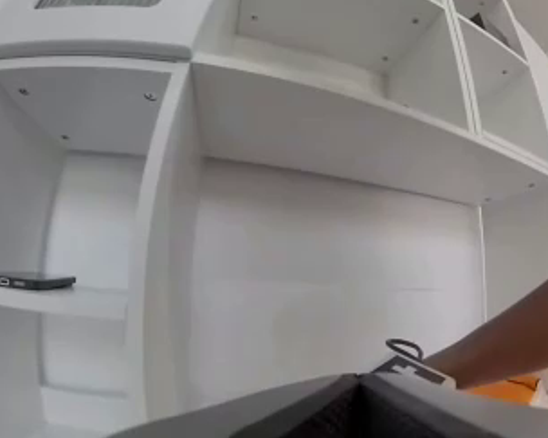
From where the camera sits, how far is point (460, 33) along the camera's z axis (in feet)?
1.255

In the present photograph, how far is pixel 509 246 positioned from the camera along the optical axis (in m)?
0.473

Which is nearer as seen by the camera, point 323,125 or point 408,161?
point 323,125

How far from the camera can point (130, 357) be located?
8.04 inches

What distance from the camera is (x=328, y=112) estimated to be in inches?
12.57

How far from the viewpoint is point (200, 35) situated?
276 mm

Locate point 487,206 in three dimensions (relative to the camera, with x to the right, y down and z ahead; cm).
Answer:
(52.1, -4.2, 54.3)

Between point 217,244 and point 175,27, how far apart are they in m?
0.319

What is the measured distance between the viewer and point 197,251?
1.512 feet

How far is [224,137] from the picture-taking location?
0.413 metres

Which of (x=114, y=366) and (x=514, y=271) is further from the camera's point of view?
(x=514, y=271)

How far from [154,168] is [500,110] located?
2.508 ft

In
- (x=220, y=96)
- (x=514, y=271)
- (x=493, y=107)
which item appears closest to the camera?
(x=220, y=96)

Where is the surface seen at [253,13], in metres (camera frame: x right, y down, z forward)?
(-0.058, -0.417, 0.500)

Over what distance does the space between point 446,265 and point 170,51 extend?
0.620 metres

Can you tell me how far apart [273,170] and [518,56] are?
1.995 ft

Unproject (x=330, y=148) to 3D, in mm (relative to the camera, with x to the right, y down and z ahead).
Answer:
(84, -109, 406)

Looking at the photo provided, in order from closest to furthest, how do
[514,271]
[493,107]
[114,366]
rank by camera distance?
[114,366] < [514,271] < [493,107]

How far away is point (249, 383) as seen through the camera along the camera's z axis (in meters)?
0.423

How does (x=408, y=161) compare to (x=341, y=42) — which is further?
(x=341, y=42)

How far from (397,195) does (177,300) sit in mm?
459

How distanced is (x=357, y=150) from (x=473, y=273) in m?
0.439

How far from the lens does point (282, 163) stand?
47.8 centimetres
